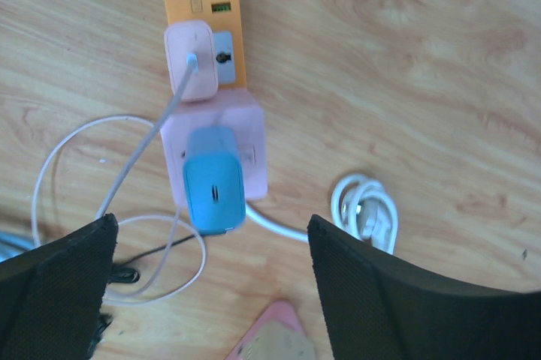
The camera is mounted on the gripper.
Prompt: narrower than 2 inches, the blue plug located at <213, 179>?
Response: yes

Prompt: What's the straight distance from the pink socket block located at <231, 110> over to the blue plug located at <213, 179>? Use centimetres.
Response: Roughly 5 centimetres.

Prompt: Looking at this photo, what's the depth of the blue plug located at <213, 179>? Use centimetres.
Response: Its depth is about 16 centimetres.

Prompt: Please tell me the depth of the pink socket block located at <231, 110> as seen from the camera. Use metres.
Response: 0.18 metres, roughly.

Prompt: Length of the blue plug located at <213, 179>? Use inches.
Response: close to 2 inches

